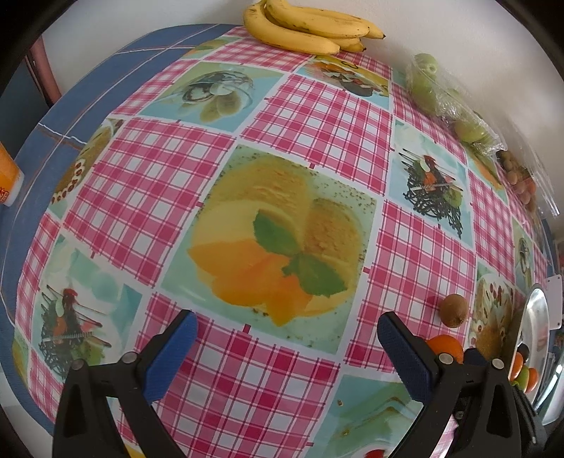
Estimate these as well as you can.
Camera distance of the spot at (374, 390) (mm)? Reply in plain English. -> The camera is 113 millimetres from the spot at (374, 390).
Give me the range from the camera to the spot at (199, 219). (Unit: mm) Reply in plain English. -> The camera is 130 millimetres from the spot at (199, 219).
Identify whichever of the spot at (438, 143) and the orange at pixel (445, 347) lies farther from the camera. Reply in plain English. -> Probably the spot at (438, 143).
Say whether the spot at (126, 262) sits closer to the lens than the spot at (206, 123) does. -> Yes
